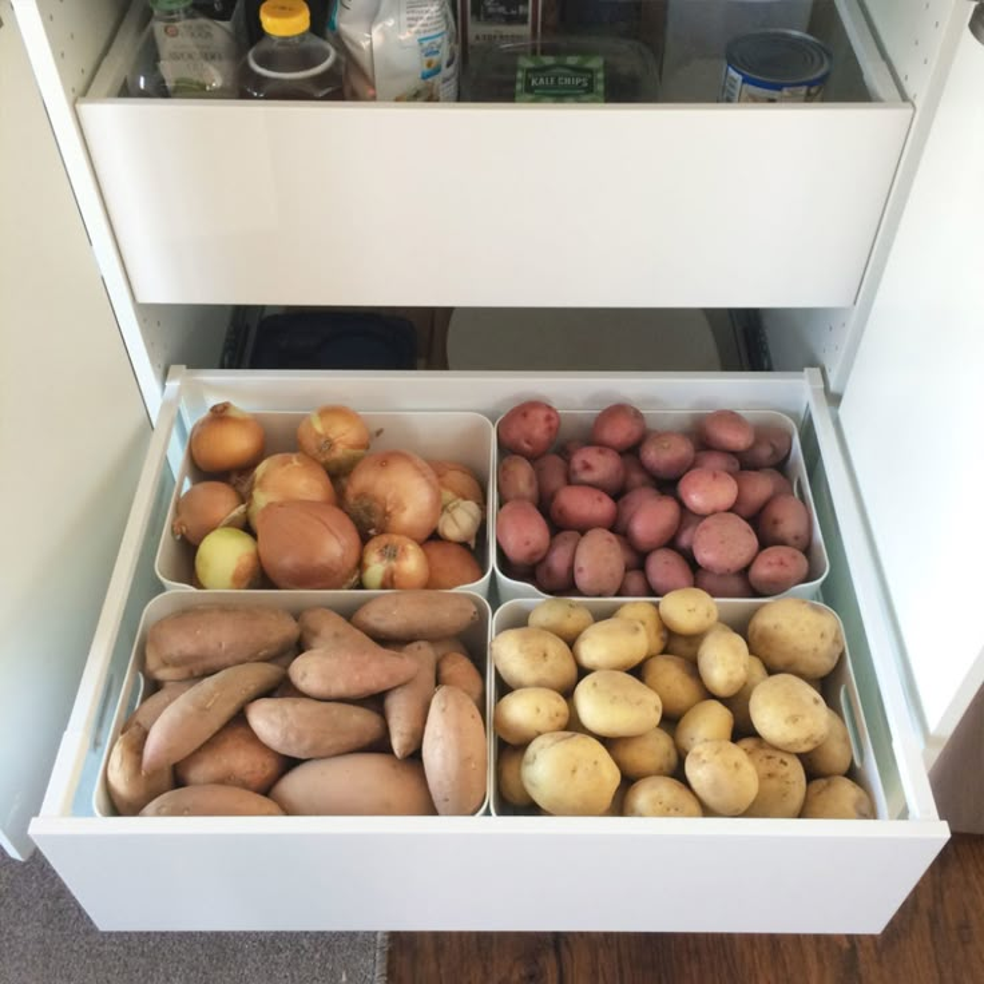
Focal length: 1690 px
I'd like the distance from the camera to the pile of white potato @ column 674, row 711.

about 1.53 m

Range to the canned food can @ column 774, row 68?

about 1.54 m

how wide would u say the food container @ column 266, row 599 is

about 0.34 m

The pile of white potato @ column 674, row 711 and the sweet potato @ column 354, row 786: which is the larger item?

the pile of white potato

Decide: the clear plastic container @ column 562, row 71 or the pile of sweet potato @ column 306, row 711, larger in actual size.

the pile of sweet potato

